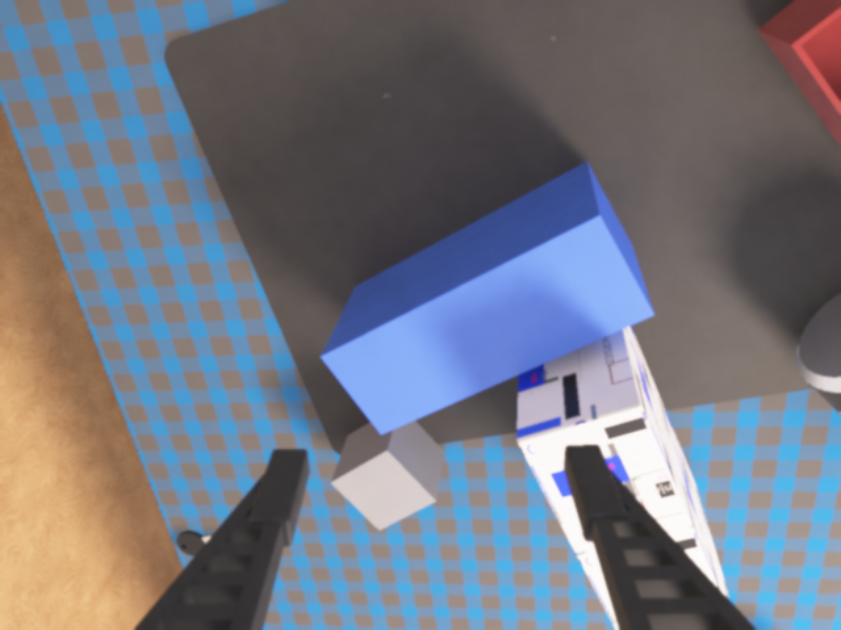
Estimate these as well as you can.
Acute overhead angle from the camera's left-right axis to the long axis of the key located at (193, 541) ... 40 deg
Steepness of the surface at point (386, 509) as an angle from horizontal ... 0 deg
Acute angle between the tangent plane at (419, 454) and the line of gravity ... 0 deg
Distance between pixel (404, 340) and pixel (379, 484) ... 4.5 inches
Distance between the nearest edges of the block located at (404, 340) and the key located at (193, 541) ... 7.7 inches
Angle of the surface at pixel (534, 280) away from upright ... 90 deg
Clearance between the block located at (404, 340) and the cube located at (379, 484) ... 1.3 inches
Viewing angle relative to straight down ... 30 deg
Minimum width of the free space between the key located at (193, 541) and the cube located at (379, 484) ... 5.0 inches
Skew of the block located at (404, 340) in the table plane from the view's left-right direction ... 33 deg
